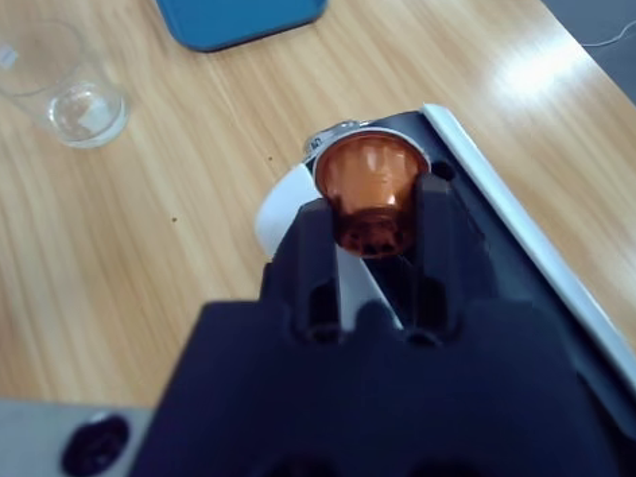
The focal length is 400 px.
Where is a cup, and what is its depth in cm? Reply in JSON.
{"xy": [77, 112], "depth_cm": 34.5}
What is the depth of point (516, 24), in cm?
45.8
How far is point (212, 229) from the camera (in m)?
0.345
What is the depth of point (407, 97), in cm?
41.1
